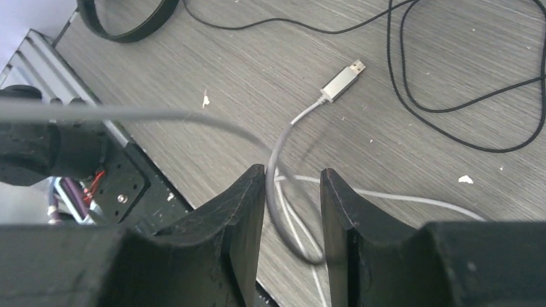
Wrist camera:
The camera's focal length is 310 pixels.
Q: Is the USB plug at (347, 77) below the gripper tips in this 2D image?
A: no
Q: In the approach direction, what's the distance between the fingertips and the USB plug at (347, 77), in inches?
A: 6.1
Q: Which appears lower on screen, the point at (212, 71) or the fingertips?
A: the fingertips
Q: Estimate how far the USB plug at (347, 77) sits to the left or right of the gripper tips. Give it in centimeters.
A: right: 5.1
